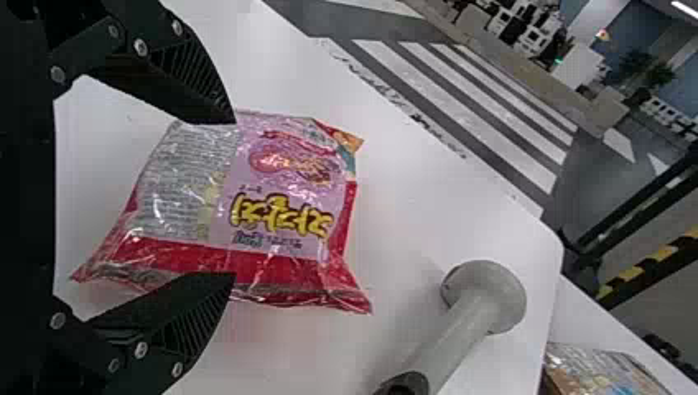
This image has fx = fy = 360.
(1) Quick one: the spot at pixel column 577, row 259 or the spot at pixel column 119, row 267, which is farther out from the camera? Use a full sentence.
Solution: Measured from the camera, the farther of the spot at pixel column 119, row 267 and the spot at pixel column 577, row 259 is the spot at pixel column 577, row 259.
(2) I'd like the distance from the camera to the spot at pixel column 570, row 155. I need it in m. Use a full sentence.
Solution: Relative to the camera, the spot at pixel column 570, row 155 sits at a depth of 4.03 m.
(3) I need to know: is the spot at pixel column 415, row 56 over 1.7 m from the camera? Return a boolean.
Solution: true
